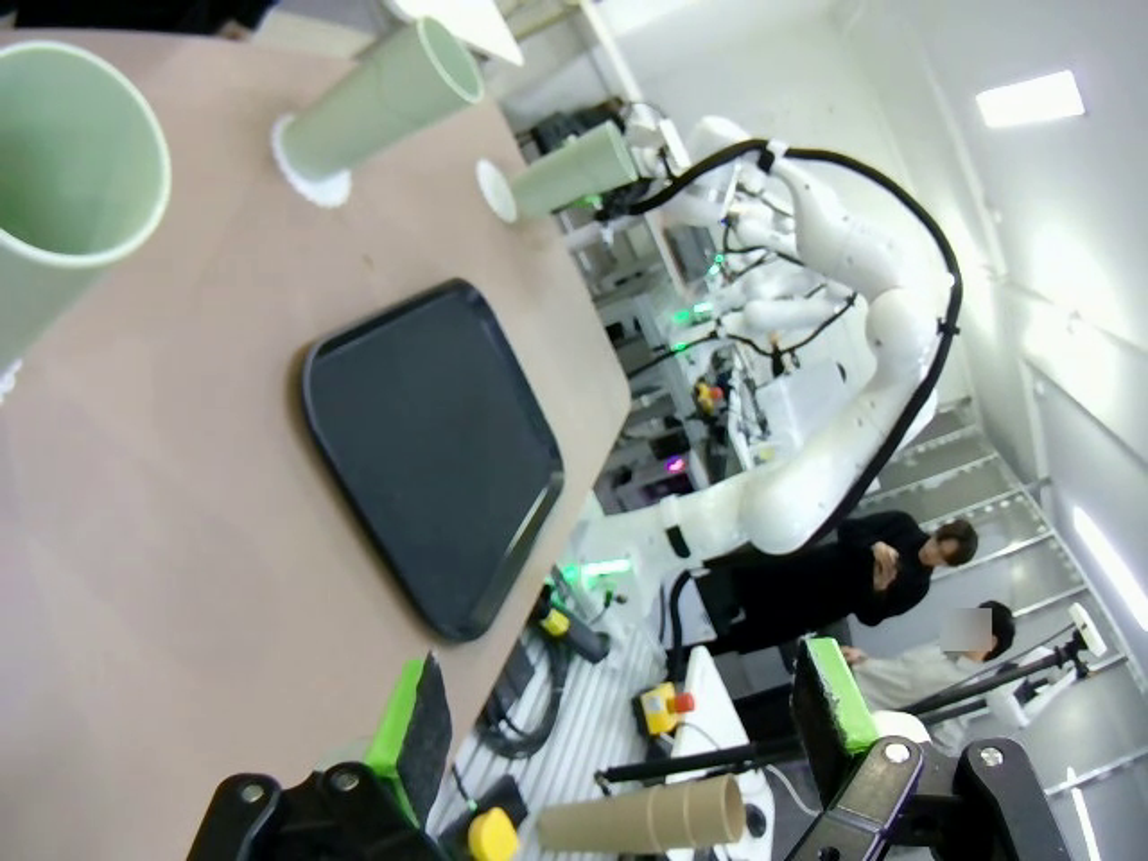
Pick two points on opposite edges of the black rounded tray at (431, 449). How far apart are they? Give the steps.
True size ~ 26.6 cm
Edges: (373, 316), (510, 590)
Size in pixels = sqrt((510 - 373)**2 + (590 - 316)**2) = 306 px
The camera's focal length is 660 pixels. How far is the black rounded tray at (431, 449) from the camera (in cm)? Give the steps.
Distance from the camera = focal length * true size / size in pixels = 660 * 26.6 / 306 = 57.4 cm
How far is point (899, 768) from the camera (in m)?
0.080
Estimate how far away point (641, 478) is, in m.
2.760
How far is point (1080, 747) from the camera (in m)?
2.120
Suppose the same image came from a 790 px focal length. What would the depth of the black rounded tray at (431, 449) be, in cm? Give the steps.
Distance from the camera = focal length * true size / size in pixels = 790 * 26.6 / 306 = 68.7 cm
